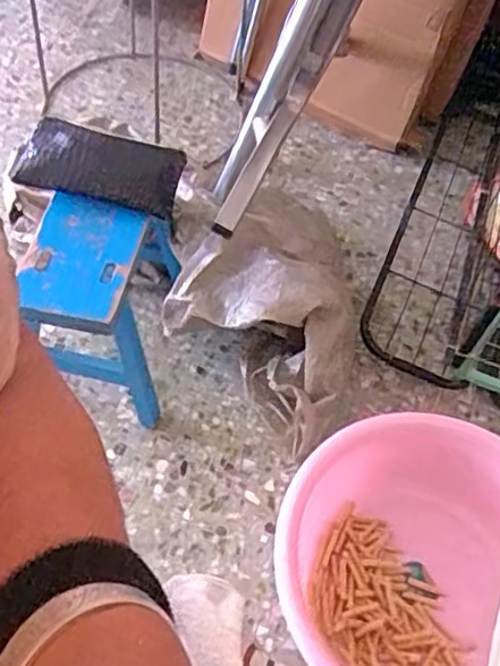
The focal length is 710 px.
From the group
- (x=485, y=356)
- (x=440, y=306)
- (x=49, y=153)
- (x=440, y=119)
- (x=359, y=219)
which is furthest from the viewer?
(x=440, y=119)

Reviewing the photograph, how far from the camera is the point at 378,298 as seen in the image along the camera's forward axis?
44.56 inches

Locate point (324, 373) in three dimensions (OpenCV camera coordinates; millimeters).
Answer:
(96, 50, 901)

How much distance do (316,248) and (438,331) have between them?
274 millimetres

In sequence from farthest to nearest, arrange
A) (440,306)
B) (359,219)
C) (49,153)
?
(359,219) > (440,306) > (49,153)

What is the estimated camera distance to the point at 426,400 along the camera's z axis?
1.02m

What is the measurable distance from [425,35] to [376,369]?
0.70 meters

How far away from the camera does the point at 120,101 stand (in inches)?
55.34

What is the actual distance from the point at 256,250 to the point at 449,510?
0.41 meters

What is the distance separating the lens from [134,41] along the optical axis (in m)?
1.53

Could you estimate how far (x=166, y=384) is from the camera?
98.9 cm

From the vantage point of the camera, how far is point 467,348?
3.126 ft

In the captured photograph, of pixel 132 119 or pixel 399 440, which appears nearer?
pixel 399 440

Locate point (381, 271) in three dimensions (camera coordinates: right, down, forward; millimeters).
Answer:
(221, -105, 1181)

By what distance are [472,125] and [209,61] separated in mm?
595

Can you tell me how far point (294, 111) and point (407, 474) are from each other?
1.635 ft

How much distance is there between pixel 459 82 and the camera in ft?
4.68

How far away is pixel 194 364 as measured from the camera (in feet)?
3.31

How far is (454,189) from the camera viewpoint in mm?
1376

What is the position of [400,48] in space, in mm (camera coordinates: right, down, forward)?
(296, -560, 1356)

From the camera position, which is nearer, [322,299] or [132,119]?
[322,299]

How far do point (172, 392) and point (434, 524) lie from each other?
38.5cm

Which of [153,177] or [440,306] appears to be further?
[440,306]
